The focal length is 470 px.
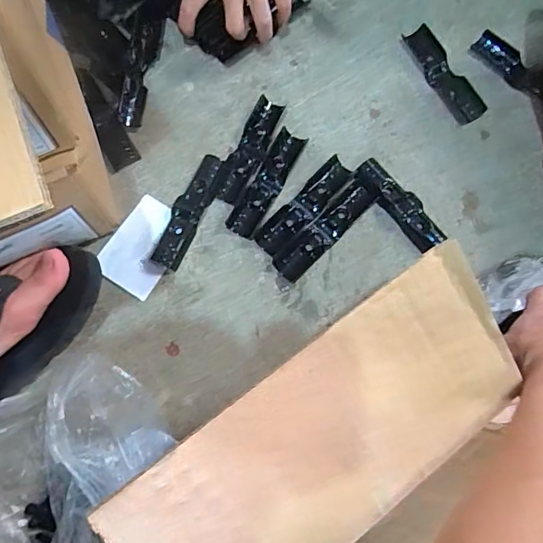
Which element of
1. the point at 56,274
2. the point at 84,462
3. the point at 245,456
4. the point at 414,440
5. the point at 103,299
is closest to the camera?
the point at 245,456

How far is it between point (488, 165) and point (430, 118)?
0.084 metres

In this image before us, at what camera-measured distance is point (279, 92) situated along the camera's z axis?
541 millimetres

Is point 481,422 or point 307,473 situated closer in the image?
point 307,473

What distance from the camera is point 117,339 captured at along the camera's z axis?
0.468m

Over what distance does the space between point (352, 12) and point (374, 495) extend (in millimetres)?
527

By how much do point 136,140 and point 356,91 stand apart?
256 mm

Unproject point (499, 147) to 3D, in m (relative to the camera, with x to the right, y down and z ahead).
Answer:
(0.256, -0.140, 0.528)

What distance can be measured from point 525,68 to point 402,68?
14.2cm

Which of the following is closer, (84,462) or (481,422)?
(481,422)

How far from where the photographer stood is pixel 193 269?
1.600 feet

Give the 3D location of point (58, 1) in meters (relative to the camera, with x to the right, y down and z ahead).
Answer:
(-0.244, -0.309, 0.538)

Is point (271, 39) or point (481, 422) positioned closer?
point (481, 422)

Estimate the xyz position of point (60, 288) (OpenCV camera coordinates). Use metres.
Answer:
(-0.185, 0.015, 0.411)

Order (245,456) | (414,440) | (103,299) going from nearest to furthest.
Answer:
(245,456)
(414,440)
(103,299)

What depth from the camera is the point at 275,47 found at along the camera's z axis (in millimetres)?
555

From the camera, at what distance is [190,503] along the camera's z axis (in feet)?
0.847

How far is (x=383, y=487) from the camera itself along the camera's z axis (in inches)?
11.81

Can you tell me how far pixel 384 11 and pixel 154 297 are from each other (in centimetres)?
43.1

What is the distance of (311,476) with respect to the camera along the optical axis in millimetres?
281

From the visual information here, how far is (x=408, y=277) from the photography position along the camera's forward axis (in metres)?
0.289

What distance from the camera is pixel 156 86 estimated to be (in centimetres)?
54.1

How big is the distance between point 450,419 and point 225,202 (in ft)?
1.010
